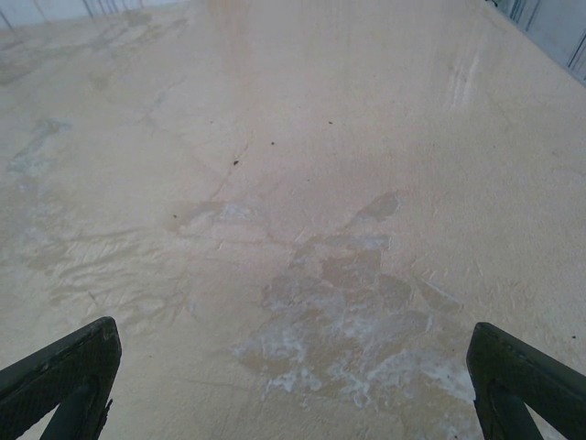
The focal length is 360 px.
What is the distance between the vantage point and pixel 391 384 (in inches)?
5.50

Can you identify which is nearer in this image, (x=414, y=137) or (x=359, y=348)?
(x=359, y=348)

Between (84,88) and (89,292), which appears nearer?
(89,292)

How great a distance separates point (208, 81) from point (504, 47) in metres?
0.233

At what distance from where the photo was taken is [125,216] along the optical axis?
205 millimetres

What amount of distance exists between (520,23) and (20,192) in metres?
0.457

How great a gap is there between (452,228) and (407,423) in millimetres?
94

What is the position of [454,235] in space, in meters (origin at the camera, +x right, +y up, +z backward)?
(0.081, -0.009, -0.179)

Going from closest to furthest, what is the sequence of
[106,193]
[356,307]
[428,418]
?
[428,418] → [356,307] → [106,193]

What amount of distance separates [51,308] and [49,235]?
0.160 feet

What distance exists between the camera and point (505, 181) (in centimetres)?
19.7

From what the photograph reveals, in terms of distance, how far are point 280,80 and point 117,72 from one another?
0.471 feet

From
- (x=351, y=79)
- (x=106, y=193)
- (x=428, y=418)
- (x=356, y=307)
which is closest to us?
(x=428, y=418)

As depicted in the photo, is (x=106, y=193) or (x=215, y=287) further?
(x=106, y=193)

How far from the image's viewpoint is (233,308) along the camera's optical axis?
0.165 m

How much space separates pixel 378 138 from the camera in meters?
0.227

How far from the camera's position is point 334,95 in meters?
0.258

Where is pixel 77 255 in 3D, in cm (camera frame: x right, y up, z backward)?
(-11.4, -2.0, -19.1)

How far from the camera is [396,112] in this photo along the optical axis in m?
0.241

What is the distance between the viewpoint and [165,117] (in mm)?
259

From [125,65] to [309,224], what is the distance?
237 millimetres

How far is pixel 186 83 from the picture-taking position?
0.284 m

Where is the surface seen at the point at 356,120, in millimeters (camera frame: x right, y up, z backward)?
(44, 64, -239)
